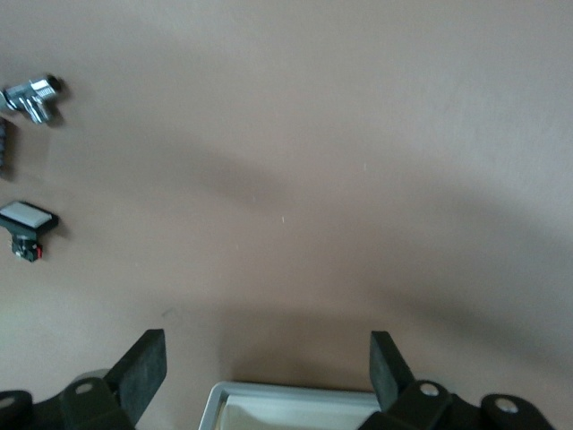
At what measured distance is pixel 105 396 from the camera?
0.10 metres

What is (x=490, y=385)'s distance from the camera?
1.310 feet

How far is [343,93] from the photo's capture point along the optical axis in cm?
30.9

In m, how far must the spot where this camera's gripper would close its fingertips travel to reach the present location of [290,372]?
0.28

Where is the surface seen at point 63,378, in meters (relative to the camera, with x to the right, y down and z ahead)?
(-0.303, 0.214, 0.461)

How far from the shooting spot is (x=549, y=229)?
33.2cm

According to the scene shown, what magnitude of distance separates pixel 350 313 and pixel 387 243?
9.3cm

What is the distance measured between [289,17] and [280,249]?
0.22 metres

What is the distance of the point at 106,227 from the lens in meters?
0.38

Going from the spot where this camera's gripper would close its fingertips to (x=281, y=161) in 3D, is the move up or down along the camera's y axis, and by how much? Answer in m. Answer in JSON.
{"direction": "up", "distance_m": 0.117}

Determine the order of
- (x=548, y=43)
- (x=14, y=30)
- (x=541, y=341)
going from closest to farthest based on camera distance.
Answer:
(x=548, y=43)
(x=14, y=30)
(x=541, y=341)

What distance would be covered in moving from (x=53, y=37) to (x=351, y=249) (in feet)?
1.14

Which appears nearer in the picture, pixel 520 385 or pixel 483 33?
pixel 483 33

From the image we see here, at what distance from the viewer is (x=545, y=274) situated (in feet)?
1.14

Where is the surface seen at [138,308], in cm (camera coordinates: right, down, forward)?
(-17.9, 10.7, 41.0)

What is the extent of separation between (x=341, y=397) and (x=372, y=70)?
359 mm

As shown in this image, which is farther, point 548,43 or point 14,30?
point 14,30

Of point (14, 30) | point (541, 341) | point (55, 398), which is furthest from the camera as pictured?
point (541, 341)

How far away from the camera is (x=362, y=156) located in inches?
12.84

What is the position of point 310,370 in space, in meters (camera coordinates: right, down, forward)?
(0.025, 0.183, 0.417)

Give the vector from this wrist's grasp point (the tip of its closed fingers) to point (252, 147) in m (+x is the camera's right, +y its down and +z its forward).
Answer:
(-0.025, -0.131, 0.169)

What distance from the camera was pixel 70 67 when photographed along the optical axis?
324 millimetres

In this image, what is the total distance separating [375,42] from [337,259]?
0.21 meters

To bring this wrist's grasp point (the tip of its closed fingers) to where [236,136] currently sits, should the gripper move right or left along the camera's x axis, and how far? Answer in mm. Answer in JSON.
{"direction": "left", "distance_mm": 40}

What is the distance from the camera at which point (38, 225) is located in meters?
0.36

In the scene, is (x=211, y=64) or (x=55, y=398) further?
(x=211, y=64)

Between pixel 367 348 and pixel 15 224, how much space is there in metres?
0.40
